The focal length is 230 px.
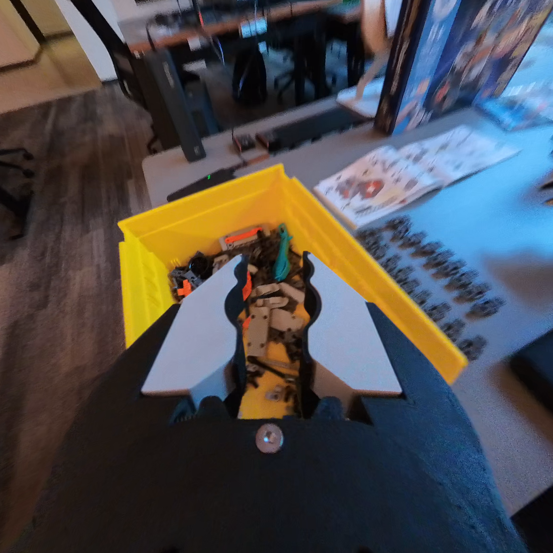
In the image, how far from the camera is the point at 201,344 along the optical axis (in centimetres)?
7.6

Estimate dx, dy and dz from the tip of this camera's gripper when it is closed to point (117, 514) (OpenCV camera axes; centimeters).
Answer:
(-2.7, 5.6, -11.2)

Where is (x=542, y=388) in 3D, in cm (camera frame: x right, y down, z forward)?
(24.2, 10.2, 21.1)

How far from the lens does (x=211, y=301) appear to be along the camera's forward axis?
95 millimetres

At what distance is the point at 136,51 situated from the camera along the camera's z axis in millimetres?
1132

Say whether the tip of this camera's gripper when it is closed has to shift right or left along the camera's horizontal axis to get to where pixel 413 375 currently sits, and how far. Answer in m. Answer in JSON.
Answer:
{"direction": "right", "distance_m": 0.040}

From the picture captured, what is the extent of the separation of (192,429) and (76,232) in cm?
202.0

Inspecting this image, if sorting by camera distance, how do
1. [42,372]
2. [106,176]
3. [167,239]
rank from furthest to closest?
[106,176] → [42,372] → [167,239]

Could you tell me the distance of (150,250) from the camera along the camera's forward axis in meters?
0.304

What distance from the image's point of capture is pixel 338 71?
2.432 metres

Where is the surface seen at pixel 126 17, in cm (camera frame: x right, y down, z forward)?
(-188.1, -323.4, 289.9)

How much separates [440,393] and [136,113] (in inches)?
139.63

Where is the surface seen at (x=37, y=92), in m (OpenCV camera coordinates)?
(-3.453, -2.661, 3.358)

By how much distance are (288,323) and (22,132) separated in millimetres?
4091

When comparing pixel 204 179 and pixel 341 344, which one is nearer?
pixel 341 344

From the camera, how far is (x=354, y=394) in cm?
6.3

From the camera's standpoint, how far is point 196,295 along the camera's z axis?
98 mm

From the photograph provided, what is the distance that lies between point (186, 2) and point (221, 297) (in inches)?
168.41

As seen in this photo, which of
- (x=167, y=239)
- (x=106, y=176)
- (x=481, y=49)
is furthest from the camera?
(x=106, y=176)

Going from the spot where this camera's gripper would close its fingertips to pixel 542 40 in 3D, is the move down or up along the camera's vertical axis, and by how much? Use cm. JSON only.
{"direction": "up", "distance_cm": 71.2}

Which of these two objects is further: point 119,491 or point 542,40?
point 542,40

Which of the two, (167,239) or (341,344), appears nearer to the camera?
(341,344)

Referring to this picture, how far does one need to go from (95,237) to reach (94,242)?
4.6 centimetres

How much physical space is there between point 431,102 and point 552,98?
0.979 feet

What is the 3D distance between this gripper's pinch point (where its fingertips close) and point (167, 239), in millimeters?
210

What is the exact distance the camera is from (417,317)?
17.5cm

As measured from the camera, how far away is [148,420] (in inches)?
2.24
